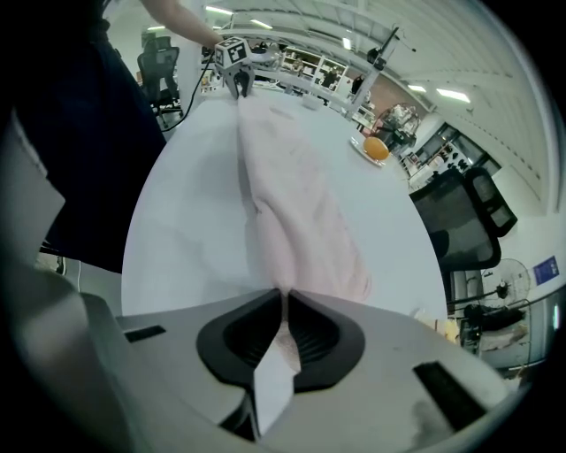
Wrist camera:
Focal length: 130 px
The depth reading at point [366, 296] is 15.3 cm.
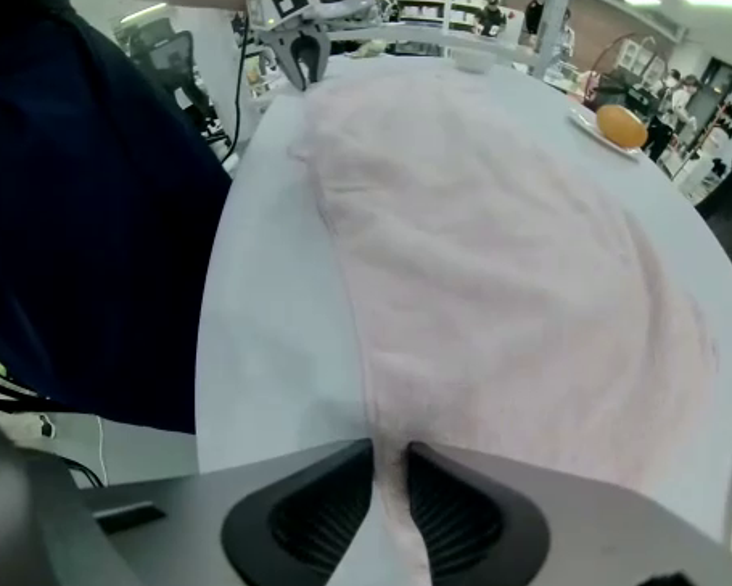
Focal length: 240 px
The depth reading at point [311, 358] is 12.3 cm.
